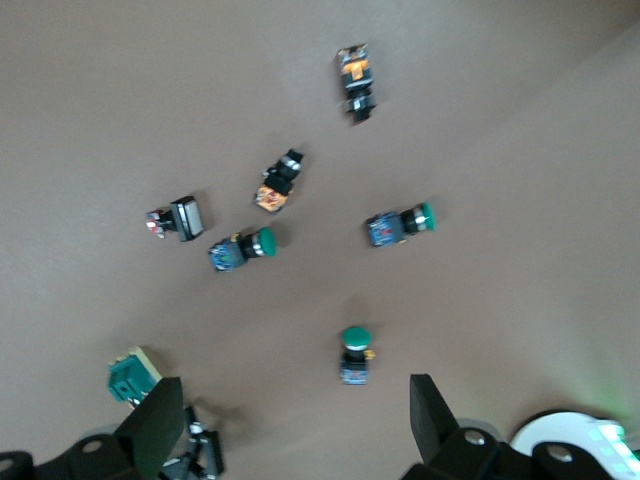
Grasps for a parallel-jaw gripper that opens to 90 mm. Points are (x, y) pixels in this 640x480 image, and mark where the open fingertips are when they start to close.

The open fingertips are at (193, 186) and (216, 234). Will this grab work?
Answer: No

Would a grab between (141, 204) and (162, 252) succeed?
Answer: No

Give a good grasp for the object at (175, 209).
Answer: [[167, 191], [183, 244]]

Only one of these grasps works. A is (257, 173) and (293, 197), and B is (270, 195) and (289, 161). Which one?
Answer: A

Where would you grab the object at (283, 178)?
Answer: [[257, 167], [301, 191]]

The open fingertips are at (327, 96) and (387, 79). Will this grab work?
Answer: Yes

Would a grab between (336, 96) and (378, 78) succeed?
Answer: Yes

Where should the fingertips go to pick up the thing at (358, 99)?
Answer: [[334, 91], [378, 80]]

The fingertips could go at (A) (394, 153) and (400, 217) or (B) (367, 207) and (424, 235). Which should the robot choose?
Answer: B

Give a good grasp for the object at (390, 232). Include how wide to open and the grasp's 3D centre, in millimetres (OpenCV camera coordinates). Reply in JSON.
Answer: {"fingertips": [[393, 202], [404, 244]], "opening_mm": 58, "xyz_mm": [97, -22, 489]}

